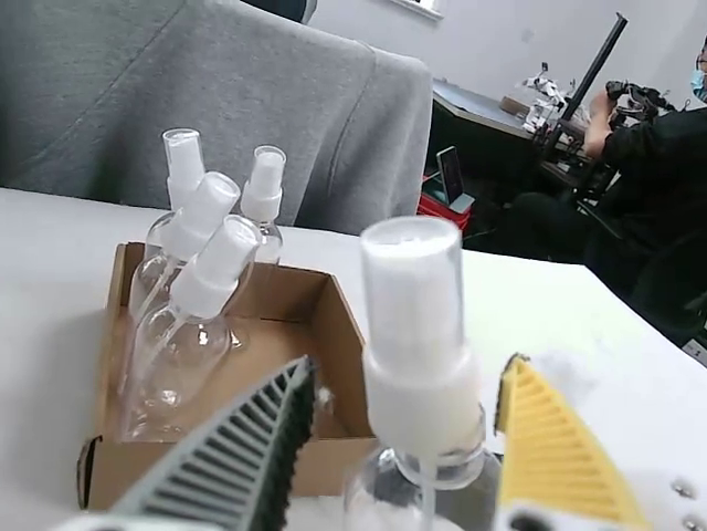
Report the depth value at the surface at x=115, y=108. 0.439 meters
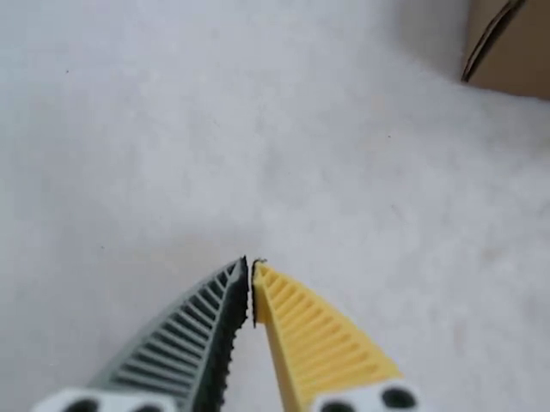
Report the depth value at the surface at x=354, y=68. 0.178 meters
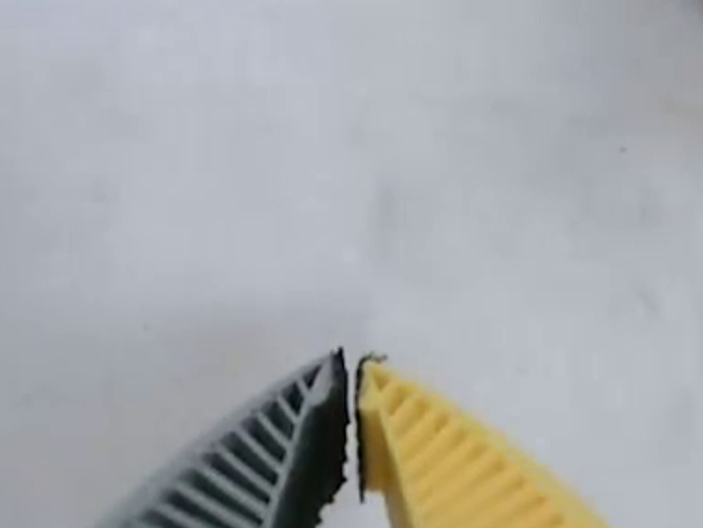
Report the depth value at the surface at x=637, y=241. 0.163 meters
